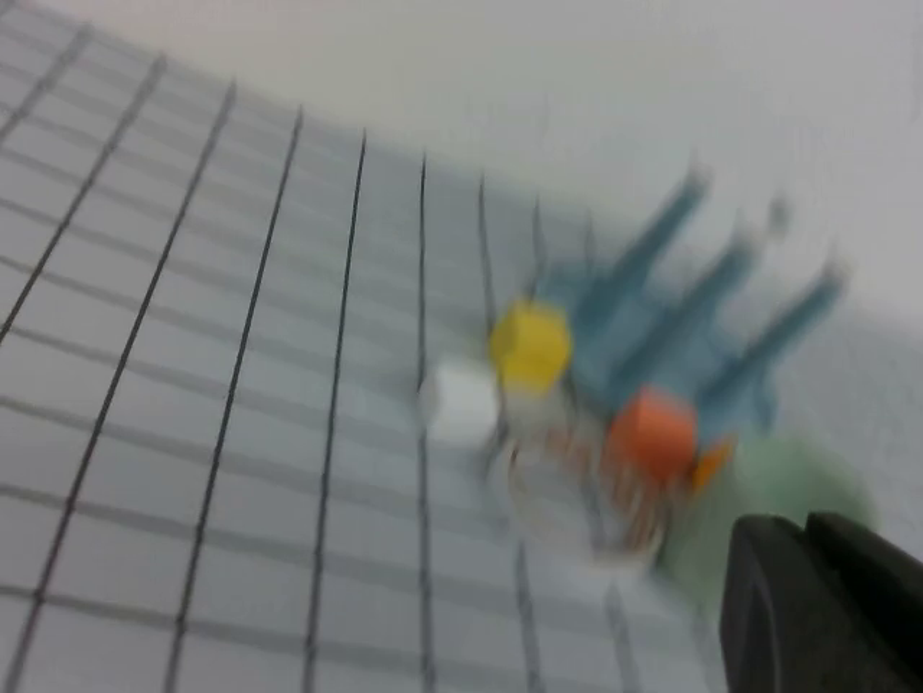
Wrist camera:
Can you estimate how wide the orange block at (652, 433) actually is? (in centimeters) Reply in plain English. -> Width-wise, the orange block at (652, 433) comes in at 4.7 centimeters.
